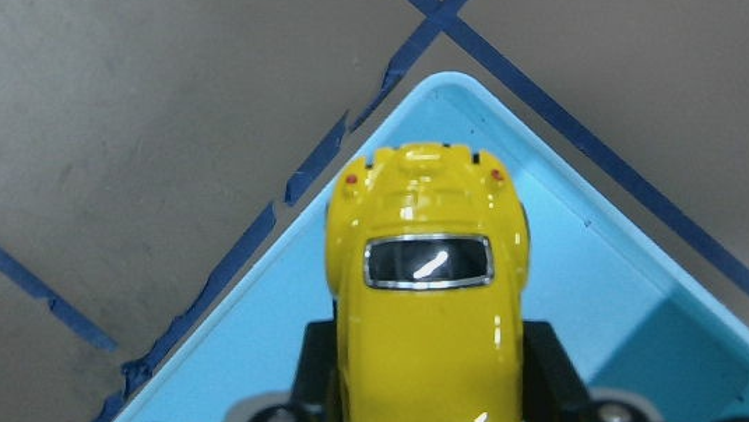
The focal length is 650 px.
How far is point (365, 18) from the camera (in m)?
0.308
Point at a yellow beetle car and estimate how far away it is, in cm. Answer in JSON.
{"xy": [428, 232], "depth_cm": 14.3}
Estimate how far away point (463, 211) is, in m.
0.147
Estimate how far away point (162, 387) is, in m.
0.326
